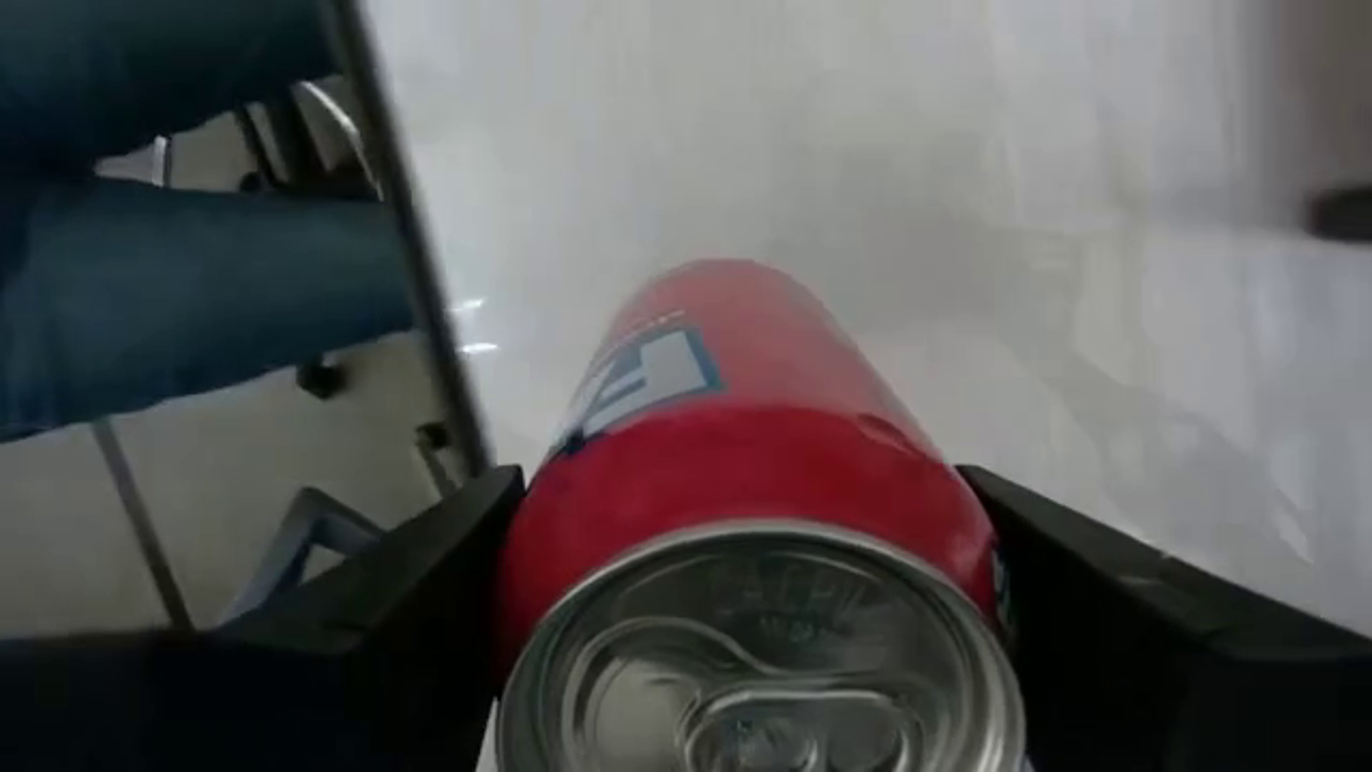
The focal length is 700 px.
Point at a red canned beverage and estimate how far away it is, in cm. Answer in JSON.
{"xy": [751, 577], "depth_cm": 7.2}
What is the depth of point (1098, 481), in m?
0.218
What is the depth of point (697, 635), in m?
0.075
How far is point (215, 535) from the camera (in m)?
1.562
